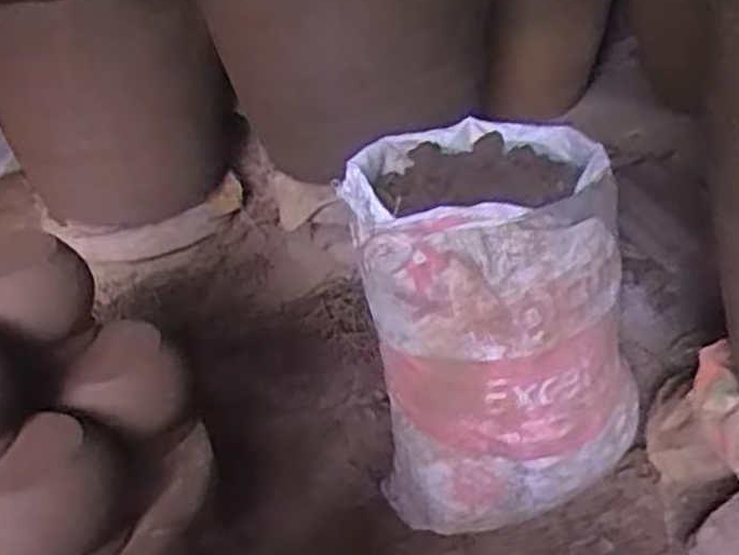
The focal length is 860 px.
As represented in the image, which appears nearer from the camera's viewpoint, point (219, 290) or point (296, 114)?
point (296, 114)

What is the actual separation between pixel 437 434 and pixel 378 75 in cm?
42.3

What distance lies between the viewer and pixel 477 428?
0.912 metres

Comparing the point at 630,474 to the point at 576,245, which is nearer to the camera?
the point at 576,245

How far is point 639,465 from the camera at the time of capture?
1.002m

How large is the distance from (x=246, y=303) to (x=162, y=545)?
0.680 meters

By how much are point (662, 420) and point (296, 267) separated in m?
0.677

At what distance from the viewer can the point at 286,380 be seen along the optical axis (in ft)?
4.231

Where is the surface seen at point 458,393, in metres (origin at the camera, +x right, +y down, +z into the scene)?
(0.093, 0.121, 0.898)

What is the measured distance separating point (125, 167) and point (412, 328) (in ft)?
2.414

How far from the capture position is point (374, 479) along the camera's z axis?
110.4 cm

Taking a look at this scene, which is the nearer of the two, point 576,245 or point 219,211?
point 576,245

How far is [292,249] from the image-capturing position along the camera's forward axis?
57.44 inches

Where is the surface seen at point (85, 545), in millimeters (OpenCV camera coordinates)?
(-235, 222, 714)

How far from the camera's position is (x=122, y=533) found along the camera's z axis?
734 millimetres

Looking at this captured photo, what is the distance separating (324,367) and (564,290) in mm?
521

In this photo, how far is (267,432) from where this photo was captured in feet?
4.115

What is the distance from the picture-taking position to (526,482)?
93.1 cm

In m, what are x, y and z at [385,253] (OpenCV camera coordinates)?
(0.016, -0.025, 0.873)

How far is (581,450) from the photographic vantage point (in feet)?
3.028

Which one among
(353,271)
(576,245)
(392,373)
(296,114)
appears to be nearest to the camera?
(576,245)

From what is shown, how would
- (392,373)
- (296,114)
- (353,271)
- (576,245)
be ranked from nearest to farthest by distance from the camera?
(576,245)
(392,373)
(296,114)
(353,271)

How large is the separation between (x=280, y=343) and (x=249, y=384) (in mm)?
81
